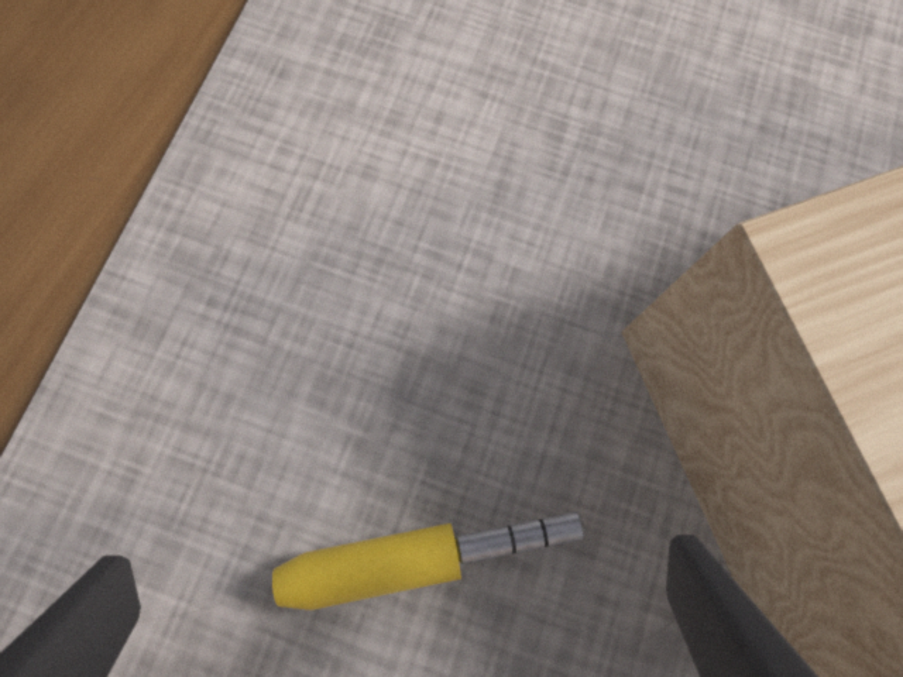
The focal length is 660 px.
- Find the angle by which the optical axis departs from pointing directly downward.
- 15 deg.
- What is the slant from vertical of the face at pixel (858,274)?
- 90 deg.
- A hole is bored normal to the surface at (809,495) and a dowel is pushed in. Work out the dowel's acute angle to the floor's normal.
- 90 deg.
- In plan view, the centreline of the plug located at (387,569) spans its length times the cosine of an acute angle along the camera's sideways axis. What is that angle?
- 11 deg.
